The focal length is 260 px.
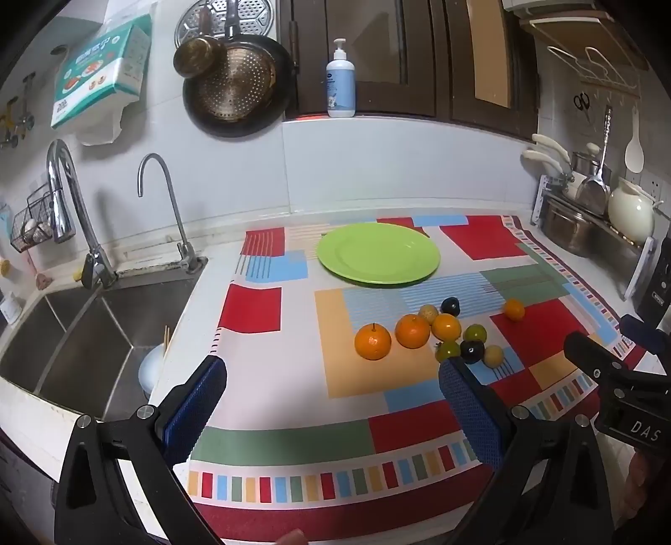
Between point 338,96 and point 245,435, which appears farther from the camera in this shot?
point 338,96

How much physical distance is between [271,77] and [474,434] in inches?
20.65

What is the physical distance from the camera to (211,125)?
0.386 meters

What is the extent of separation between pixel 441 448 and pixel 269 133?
0.566m

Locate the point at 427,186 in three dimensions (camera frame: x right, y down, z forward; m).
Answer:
(0.224, -0.231, 0.548)

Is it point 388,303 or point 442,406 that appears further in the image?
point 388,303

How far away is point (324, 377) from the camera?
10.28 inches

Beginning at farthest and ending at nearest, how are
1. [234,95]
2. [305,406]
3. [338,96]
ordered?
1. [338,96]
2. [234,95]
3. [305,406]

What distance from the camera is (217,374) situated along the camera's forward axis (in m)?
0.094

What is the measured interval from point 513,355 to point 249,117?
56.7cm

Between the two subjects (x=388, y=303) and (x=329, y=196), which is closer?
(x=388, y=303)

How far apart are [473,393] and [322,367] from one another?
0.213 meters

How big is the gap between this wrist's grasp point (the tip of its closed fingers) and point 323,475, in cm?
13.4

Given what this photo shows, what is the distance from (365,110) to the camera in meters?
0.487

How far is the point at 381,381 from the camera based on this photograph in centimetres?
25.3

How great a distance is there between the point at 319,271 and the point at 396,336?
0.192m

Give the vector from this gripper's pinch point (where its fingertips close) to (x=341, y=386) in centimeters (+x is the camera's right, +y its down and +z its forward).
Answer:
(0.9, 7.1, 12.0)

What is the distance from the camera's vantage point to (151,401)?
8.83 inches

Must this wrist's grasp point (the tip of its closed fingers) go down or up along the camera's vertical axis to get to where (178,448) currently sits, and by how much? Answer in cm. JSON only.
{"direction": "down", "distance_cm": 1.7}

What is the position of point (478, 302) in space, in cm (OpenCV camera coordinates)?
(21.9, 2.8, 34.3)

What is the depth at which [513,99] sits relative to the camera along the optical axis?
0.463 meters

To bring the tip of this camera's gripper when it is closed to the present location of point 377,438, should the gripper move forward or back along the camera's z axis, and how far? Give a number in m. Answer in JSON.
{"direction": "forward", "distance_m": 0.070}

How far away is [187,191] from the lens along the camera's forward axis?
18.97 inches

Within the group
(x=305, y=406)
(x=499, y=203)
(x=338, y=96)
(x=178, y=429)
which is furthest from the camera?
(x=499, y=203)

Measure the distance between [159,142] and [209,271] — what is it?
318 millimetres

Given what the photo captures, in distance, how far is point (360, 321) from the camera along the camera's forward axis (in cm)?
33.0

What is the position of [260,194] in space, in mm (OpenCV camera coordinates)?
(-155, -194, 517)
